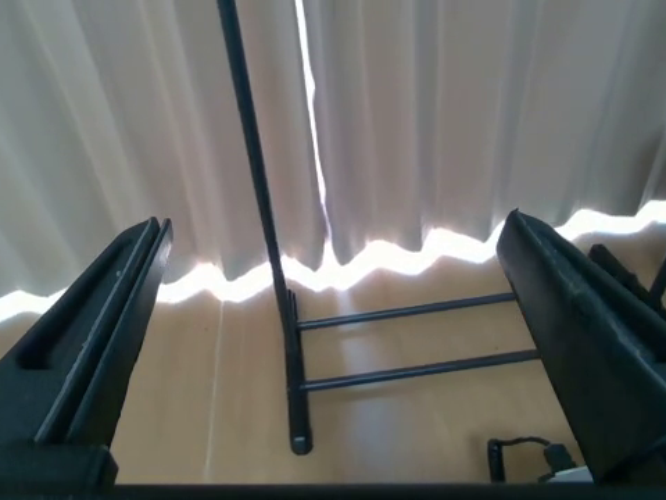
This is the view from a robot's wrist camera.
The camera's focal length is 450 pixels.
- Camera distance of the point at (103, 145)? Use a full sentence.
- The depth of the point at (103, 145) is 917 mm.
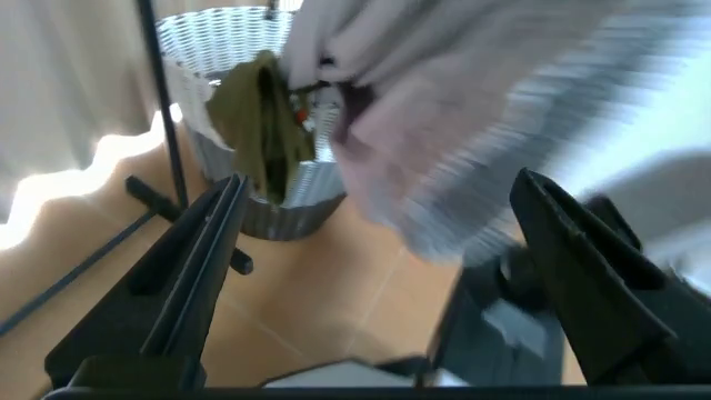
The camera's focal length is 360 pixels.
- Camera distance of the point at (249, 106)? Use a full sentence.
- The depth of the point at (249, 106) is 541 mm.
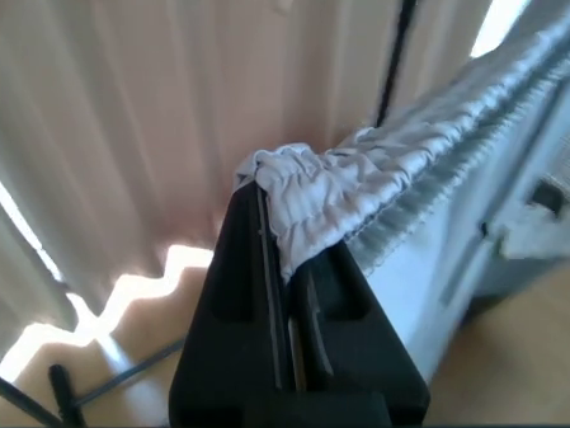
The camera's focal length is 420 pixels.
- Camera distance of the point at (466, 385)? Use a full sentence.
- The depth of the point at (466, 385) is 1023 mm.
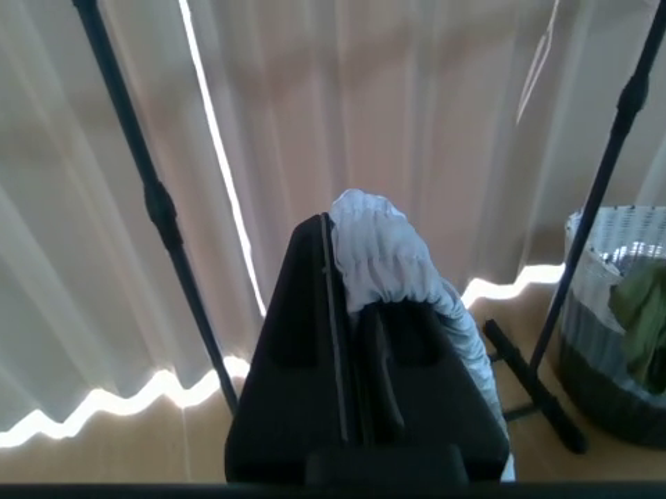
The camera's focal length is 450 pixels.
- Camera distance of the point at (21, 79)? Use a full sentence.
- The depth of the point at (21, 79) is 664 mm.
